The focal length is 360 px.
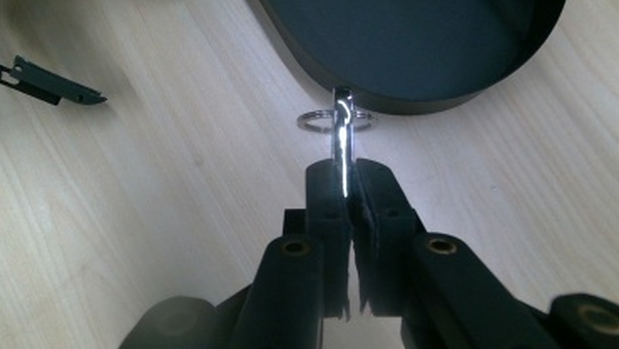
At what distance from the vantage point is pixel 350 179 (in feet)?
0.333

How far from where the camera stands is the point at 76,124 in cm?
20.3

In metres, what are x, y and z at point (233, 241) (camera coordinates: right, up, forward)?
(-0.041, -0.036, 0.196)

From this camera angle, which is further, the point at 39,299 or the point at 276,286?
the point at 39,299

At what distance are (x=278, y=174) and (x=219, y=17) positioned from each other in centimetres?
9.8

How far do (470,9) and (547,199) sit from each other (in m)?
0.115

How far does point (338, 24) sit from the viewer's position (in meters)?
0.206

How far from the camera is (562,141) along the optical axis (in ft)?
0.658

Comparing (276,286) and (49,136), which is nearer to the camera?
(276,286)

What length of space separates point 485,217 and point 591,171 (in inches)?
2.59

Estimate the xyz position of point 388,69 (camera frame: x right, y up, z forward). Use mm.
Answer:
(45, 59, 203)

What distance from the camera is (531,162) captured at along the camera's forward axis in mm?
199

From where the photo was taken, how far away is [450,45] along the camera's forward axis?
0.668 ft

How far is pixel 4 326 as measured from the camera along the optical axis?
192 millimetres

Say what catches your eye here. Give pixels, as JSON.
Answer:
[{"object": "black oval tray", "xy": [425, 94]}, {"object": "small ring", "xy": [308, 121]}]

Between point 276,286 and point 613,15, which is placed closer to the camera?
point 276,286

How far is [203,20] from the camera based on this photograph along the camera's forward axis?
0.208 m

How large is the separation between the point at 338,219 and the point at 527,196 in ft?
0.534
